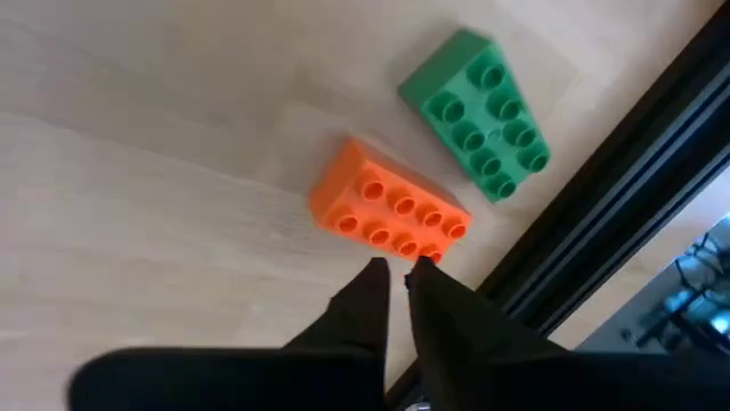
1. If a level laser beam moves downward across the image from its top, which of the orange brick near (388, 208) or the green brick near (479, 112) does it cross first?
The green brick.
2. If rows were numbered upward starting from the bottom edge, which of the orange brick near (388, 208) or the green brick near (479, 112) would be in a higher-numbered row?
The green brick.
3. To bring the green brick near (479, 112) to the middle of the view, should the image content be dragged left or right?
Left.
